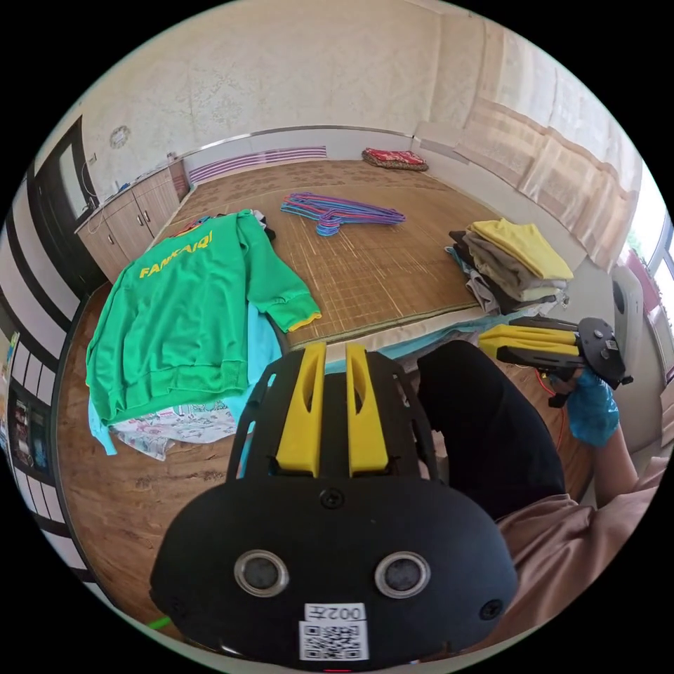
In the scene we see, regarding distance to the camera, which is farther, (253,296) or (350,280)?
(350,280)

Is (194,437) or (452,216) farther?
(452,216)

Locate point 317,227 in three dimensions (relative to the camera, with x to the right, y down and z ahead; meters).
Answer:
(-0.073, -0.359, 0.558)

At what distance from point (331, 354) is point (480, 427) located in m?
0.289

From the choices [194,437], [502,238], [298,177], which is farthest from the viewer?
[298,177]

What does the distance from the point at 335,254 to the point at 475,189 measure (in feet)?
5.187

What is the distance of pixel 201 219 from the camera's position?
2.115 ft

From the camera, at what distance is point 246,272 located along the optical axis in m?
0.404

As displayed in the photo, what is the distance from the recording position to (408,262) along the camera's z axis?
0.522 m

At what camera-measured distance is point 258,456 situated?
60 millimetres

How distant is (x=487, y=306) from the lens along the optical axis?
1.440 ft

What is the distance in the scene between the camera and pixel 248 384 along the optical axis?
0.924 ft

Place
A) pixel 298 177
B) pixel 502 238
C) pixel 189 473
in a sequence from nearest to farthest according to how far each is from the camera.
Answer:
pixel 502 238
pixel 189 473
pixel 298 177

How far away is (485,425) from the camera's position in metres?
0.261

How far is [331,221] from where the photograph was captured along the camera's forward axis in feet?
1.676

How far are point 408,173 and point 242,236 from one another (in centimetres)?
165.3

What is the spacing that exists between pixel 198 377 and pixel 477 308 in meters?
0.656

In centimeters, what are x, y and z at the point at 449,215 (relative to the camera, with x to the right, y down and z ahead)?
(55.4, -64.6, 80.0)

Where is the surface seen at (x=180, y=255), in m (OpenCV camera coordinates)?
(-0.477, -0.259, 0.438)

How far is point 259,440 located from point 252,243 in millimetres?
519

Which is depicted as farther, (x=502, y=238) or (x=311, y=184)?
(x=311, y=184)

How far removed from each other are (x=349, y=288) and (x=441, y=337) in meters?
0.237

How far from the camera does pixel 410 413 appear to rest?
0.077 meters
